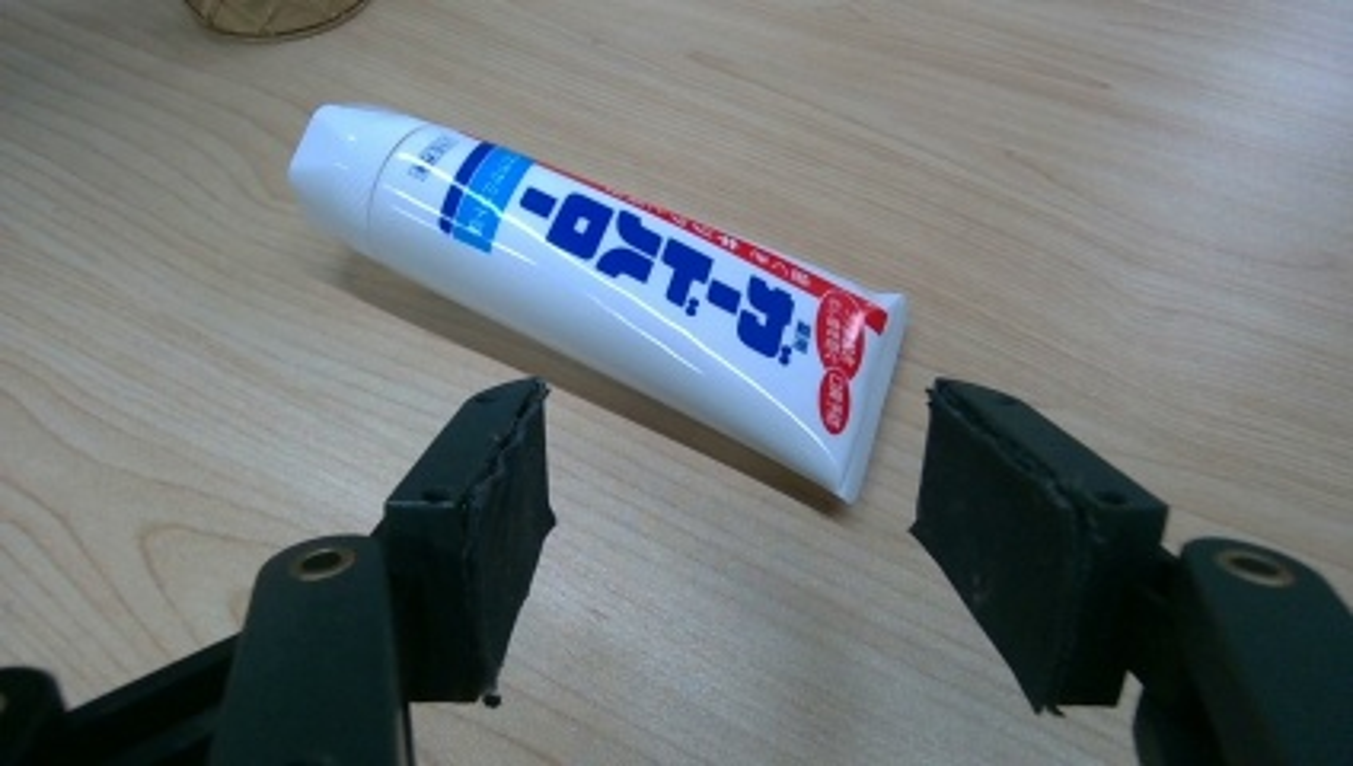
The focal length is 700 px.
### I need the width of the toothpaste tube.
4.0 cm, roughly.

### What is the longest dimension of the toothpaste tube?
About 15.4 cm.

### What distance is the toothpaste tube from the camera at?
Roughly 15.6 cm.

